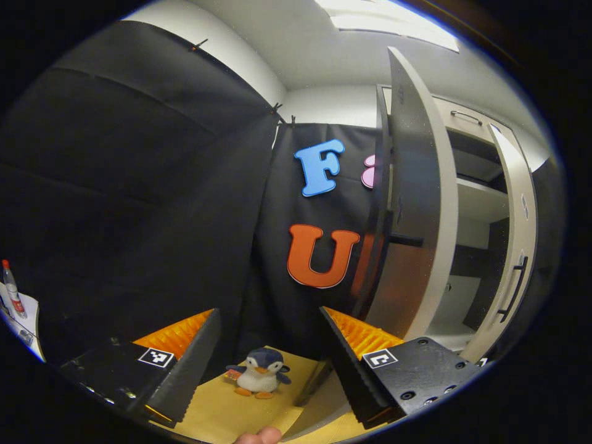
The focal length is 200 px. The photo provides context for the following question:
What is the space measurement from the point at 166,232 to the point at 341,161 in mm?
831

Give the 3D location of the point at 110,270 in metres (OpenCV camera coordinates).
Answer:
(-0.527, 0.160, 0.361)

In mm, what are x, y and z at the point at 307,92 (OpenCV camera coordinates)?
(162, -1452, 1565)

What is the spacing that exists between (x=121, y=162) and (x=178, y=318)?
25.13 inches

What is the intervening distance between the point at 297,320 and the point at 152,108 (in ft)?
3.627

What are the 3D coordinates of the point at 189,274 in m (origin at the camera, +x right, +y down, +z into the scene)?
(-0.375, 0.215, 0.602)

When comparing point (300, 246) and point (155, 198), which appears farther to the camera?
point (300, 246)

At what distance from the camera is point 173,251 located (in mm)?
551

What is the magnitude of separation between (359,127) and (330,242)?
706 mm

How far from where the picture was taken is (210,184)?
0.663m

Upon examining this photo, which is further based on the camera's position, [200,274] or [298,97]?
[298,97]

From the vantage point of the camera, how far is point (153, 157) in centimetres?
45.4

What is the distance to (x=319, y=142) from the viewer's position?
97.2cm

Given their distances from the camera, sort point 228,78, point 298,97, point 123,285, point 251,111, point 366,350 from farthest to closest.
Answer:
1. point 298,97
2. point 251,111
3. point 228,78
4. point 123,285
5. point 366,350

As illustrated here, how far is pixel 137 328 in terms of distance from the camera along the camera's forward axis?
0.409m

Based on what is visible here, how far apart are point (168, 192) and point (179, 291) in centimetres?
39.3

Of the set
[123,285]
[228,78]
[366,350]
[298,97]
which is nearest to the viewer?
[366,350]

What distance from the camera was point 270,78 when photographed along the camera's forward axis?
1404 mm

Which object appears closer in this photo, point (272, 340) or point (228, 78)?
point (228, 78)

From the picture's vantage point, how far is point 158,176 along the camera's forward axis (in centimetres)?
48.2

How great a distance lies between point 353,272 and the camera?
0.761 m

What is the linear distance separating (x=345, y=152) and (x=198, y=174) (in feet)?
2.272

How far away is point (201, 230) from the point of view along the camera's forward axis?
645 millimetres
